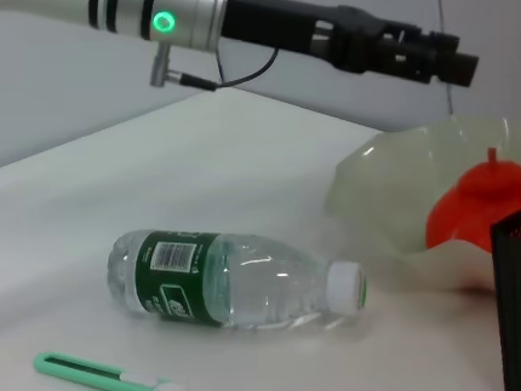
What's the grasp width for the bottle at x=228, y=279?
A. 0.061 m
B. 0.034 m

A.

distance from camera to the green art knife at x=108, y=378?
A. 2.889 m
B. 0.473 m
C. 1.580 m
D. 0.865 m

B.

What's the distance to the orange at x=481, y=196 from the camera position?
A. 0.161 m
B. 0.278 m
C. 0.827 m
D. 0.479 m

D.

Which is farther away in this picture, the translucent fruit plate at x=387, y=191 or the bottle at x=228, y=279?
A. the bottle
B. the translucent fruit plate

B.

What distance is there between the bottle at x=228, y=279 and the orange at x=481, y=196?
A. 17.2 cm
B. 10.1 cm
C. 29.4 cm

A.

